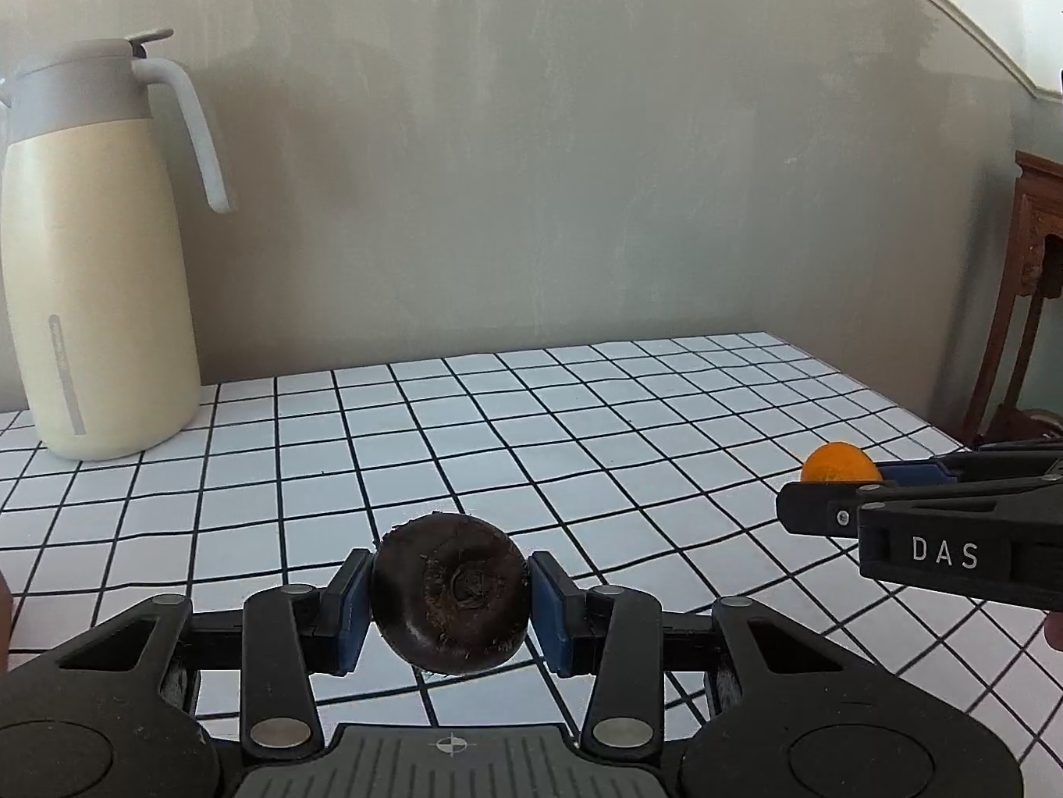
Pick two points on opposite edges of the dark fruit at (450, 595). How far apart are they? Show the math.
Physical span: about 3.7 cm
Edge pixels: (450, 512), (450, 675)
Apparent span = 675 - 512 = 163 px
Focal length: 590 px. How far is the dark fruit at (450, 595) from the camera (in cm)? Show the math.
Depth = focal length * physical span / apparent span = 590 * 3.7 / 163 = 13.4 cm
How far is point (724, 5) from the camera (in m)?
0.44
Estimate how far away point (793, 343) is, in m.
0.65
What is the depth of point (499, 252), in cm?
50.7
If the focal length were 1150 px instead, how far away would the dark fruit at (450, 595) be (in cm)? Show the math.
Depth = focal length * physical span / apparent span = 1150 * 3.7 / 163 = 26.1 cm
